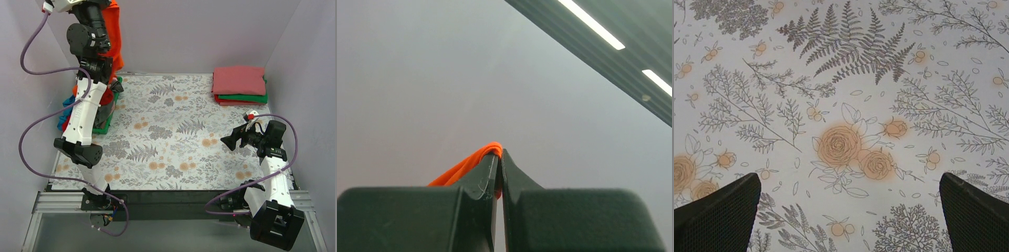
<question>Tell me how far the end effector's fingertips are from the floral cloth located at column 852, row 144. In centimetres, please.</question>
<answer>roughly 15.1 cm</answer>
